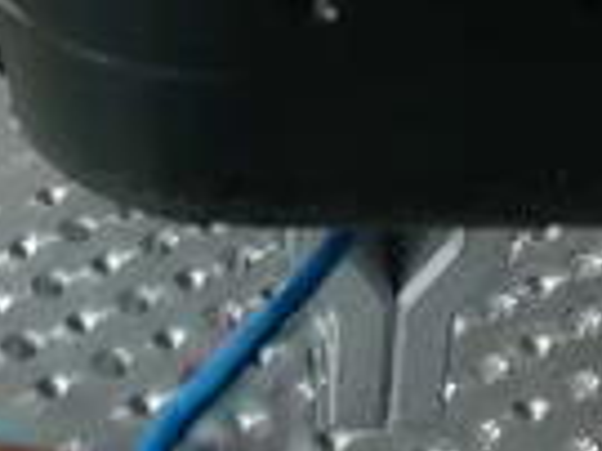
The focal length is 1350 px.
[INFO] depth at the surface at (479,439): 11.3 inches.
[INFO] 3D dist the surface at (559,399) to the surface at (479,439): 0.9 inches.
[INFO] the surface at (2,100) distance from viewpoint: 14.2 inches.
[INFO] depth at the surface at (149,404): 11.2 inches.
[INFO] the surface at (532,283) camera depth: 12.7 inches.
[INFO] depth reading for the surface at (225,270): 12.5 inches.
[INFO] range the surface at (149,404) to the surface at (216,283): 1.6 inches.
